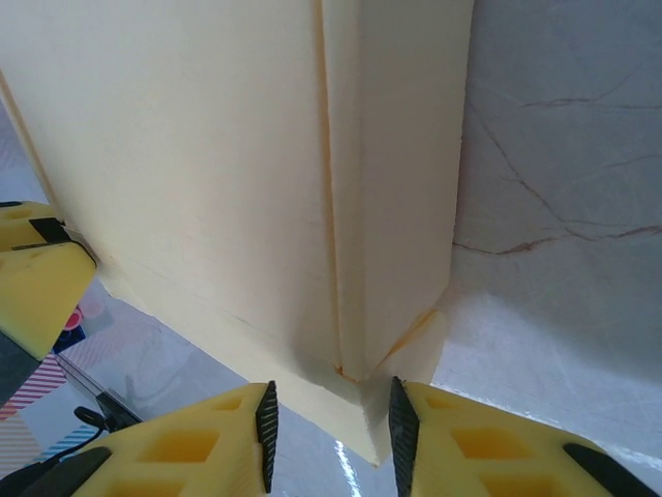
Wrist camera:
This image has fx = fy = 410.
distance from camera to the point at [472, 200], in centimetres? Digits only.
9.5
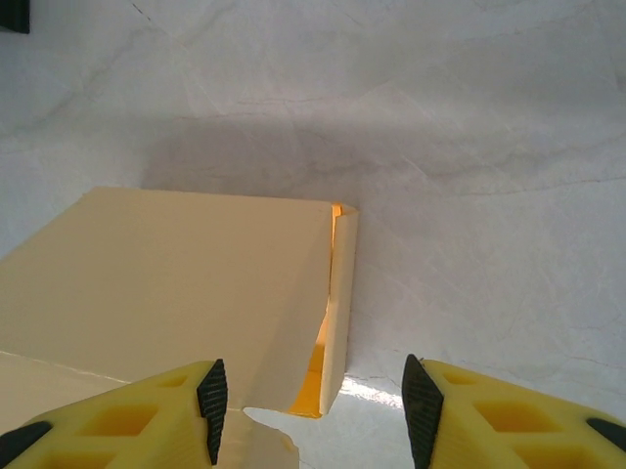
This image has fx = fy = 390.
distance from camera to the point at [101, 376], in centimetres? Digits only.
12.3
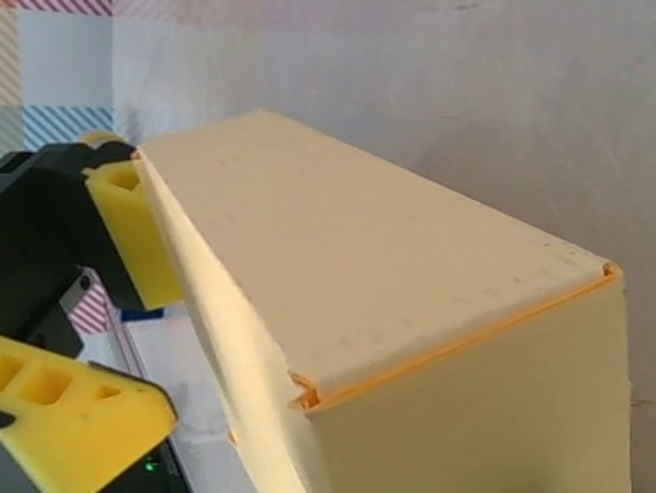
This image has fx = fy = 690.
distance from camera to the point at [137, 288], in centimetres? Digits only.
25.3
